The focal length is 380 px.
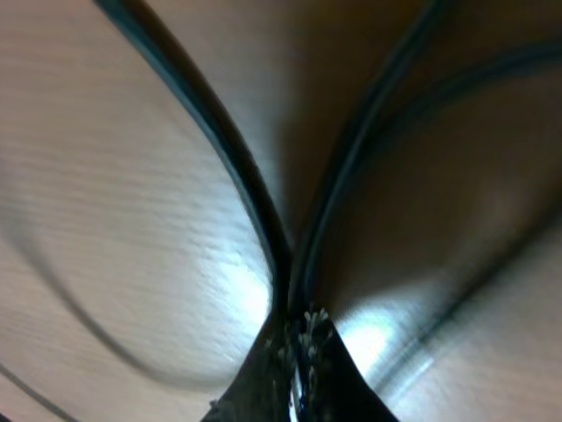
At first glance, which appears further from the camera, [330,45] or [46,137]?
[46,137]

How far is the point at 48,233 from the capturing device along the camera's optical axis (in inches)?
4.32

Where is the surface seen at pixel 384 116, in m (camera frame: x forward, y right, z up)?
(0.076, 0.021, 0.019)

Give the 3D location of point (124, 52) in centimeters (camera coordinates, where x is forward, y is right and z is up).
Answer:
(8.3, -3.4, 3.5)

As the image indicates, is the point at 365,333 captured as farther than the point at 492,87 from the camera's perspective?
Yes

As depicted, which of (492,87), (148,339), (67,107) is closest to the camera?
(492,87)

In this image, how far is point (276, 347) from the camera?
0.073 m

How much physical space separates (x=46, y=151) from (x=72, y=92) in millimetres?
19

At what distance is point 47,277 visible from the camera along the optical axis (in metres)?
0.117

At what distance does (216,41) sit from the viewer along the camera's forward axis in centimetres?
7.8

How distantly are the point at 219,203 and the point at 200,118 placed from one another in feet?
0.067

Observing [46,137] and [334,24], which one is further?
[46,137]

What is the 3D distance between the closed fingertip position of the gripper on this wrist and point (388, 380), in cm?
3.1

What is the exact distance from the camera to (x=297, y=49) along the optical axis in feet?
0.246

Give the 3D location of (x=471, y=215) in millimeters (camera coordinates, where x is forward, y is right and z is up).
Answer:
(80, 41, -1)

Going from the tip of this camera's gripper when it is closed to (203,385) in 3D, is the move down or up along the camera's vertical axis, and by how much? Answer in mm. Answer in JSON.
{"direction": "down", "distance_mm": 21}

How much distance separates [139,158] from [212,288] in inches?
1.54

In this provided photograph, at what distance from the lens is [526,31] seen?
0.065m

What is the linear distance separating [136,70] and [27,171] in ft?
0.149

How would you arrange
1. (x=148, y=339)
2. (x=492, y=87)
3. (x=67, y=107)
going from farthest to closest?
(x=148, y=339) → (x=67, y=107) → (x=492, y=87)

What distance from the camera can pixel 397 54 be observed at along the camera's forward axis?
0.071 meters

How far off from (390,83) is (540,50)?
2.6 cm

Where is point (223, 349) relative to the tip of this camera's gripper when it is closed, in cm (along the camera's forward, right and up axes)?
(1.7, -1.8, -0.6)

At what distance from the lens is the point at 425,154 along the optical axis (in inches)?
3.05

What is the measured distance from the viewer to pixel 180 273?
0.105 m

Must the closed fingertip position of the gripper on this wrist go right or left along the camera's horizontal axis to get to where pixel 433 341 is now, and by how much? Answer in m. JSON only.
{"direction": "right", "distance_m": 0.037}
